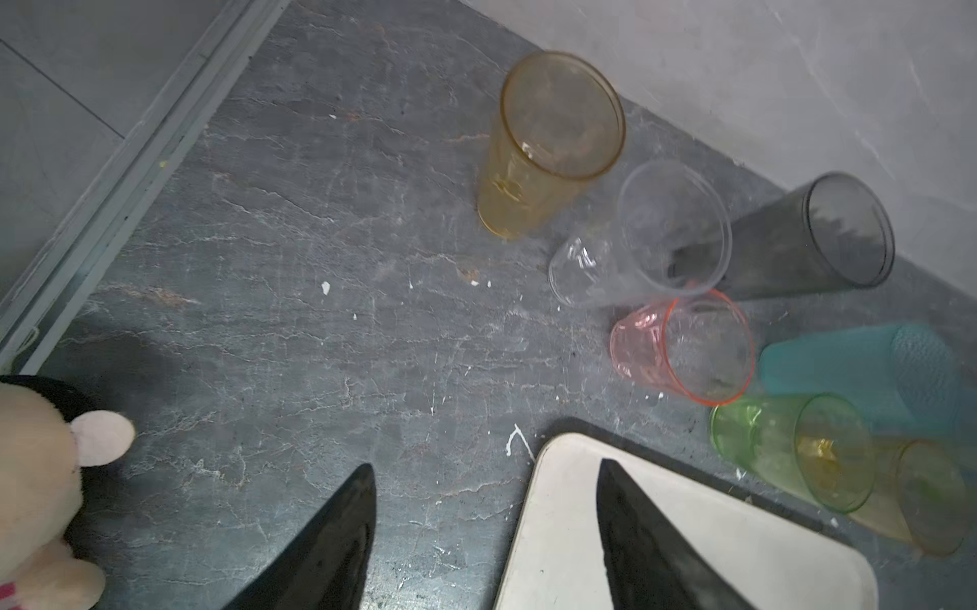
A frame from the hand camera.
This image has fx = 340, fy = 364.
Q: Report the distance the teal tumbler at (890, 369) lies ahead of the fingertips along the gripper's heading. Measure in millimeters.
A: 148 mm.
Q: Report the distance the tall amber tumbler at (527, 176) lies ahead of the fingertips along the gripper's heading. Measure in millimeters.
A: 164 mm.
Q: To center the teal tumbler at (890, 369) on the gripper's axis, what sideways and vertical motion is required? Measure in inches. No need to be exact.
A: 12 in right; 3 in down.
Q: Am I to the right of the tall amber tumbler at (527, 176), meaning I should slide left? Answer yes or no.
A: No.
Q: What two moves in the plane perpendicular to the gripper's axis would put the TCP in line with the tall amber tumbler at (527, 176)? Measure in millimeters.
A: 25 mm right; 51 mm up.
